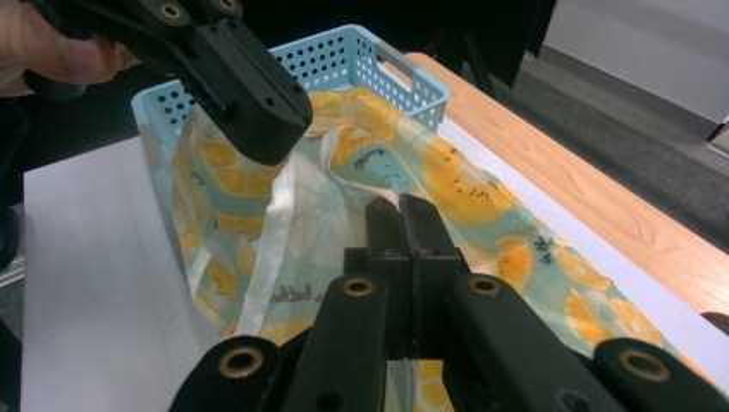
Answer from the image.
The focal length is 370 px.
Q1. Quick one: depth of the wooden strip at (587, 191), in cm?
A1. 41.8 cm.

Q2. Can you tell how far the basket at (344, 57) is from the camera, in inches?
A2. Maybe 20.2 in.

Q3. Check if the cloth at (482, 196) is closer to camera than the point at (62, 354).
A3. yes

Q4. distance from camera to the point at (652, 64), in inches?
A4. Somewhere near 52.7 in.

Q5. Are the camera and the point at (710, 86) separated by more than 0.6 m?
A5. yes

